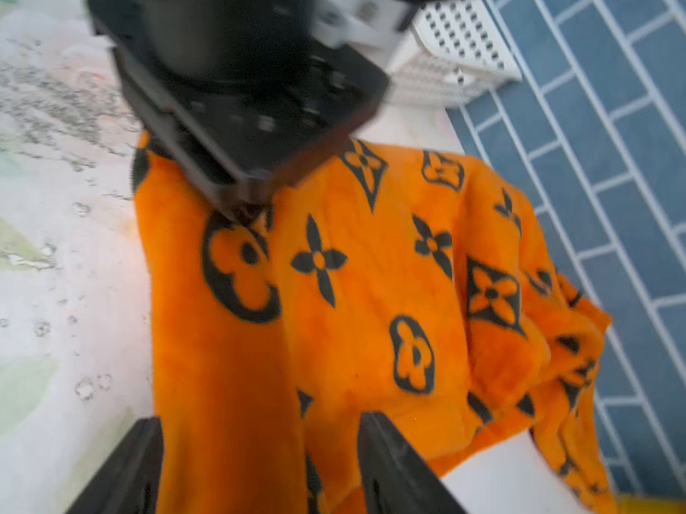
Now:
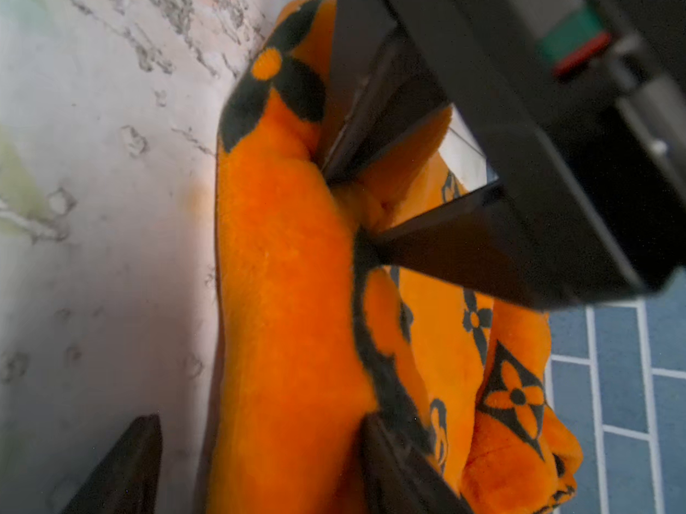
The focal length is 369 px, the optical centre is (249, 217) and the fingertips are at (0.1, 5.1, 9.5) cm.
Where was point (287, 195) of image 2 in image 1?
[165, 204]
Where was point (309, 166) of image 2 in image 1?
[181, 184]
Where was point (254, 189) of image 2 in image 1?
[148, 207]
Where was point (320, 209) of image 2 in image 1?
[185, 206]
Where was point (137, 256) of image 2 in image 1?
[98, 265]
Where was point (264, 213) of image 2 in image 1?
[154, 219]
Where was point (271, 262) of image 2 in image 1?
[162, 241]
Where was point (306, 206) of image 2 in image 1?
[175, 207]
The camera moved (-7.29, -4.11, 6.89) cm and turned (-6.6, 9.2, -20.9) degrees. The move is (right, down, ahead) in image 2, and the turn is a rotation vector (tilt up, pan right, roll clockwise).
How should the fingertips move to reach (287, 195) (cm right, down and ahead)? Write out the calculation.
Same point in image 1: (165, 204)
Lens distortion: small
Without the rotation = (165, 204) rotated by (6.6, -9.2, 20.9) degrees = (118, 118)
Disparity in x = 118 - 287 = -169 px
Pixels from centre = 118 - 249 = -131 px
Depth = (focal length * move right - pixels from centre * move ahead) / disparity = (369 * (-7.29) - (-131) * 6.89) / (-169) = (-2690.01 - (-902.59)) / (-169) = -1787.42 / (-169) = 10.6 cm
Right of the camera = (x - centre x) * depth / focal length = (287 - 249) * 10.6 / 369 = 1.1 cm
Down from the camera = (y - centre y) * depth / focal length = (195 - 217) * 10.6 / 369 = -0.6 cm
Offset = (right, down, depth) - fingertips = (1.1, -0.6, 10.6) - (0.1, 5.1, 9.5) = (1.0, -5.7, 1.1) cm
If I closed now, would that point be between the fingertips? no
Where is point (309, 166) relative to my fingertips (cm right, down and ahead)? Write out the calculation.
Same point in image 1: (181, 184)
Lens distortion: small
Without the rotation = (181, 184) rotated by (6.6, -9.2, 20.9) degrees = (142, 104)
Disparity in x = 142 - 309 = -167 px
Pixels from centre = 142 - 249 = -107 px
Depth = (focal length * move right - pixels from centre * move ahead) / disparity = (369 * (-7.29) - (-107) * 6.89) / (-167) = (-2690.01 - (-737.23)) / (-167) = -1952.78 / (-167) = 11.7 cm
Right of the camera = (x - centre x) * depth / focal length = (309 - 249) * 11.7 / 369 = 1.9 cm
Down from the camera = (y - centre y) * depth / focal length = (166 - 217) * 11.7 / 369 = -1.6 cm
Offset = (right, down, depth) - fingertips = (1.9, -1.6, 11.7) - (0.1, 5.1, 9.5) = (1.8, -6.7, 2.2) cm
If I closed now, would that point be between the fingertips? no
